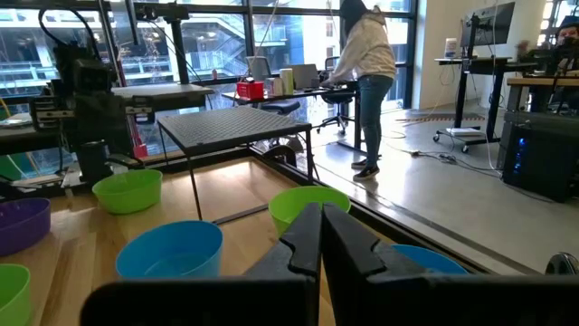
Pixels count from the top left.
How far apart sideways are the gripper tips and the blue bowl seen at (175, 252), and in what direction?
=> Left by 0.171 m.
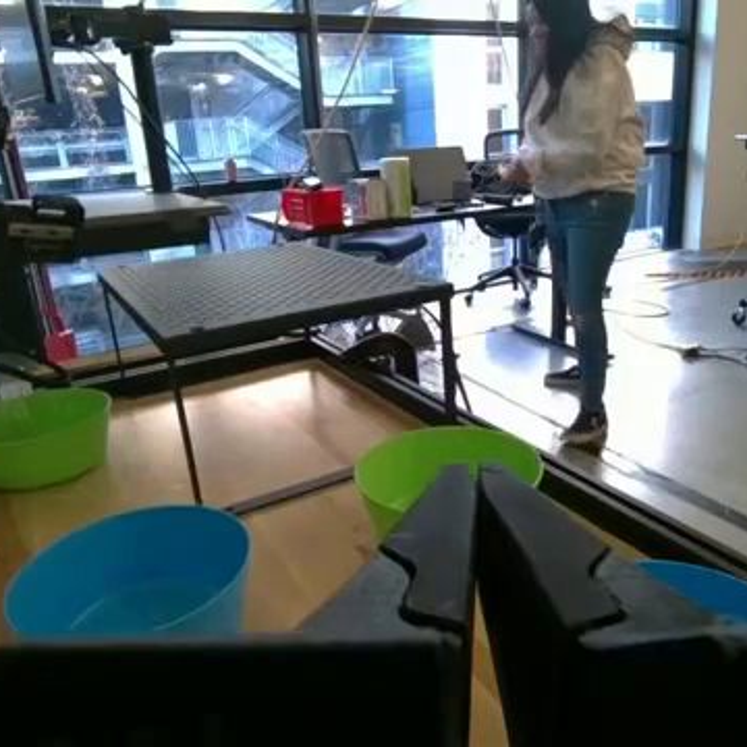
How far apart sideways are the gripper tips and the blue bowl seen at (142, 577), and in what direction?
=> Left by 0.171 m.
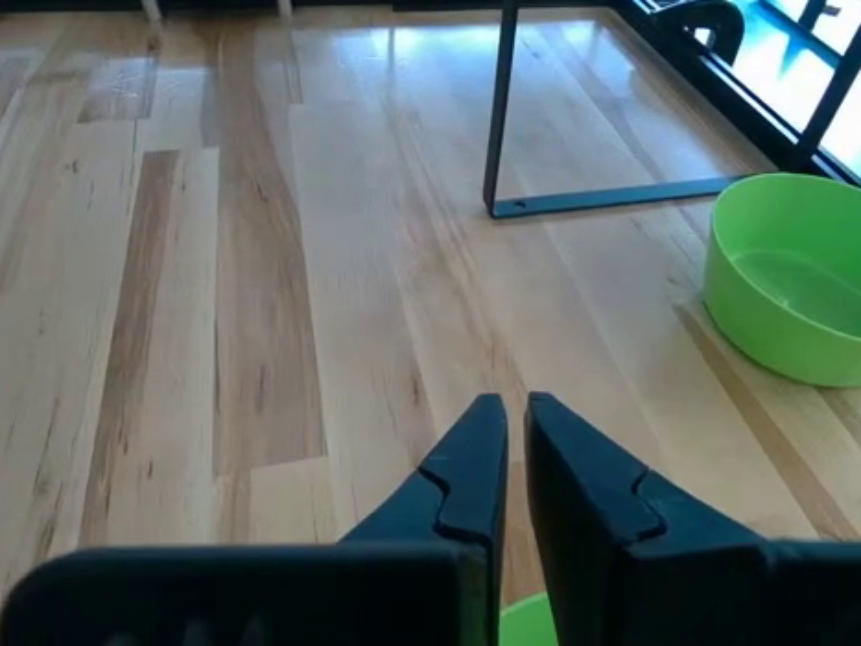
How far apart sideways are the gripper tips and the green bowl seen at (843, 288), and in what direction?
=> Right by 0.197 m.
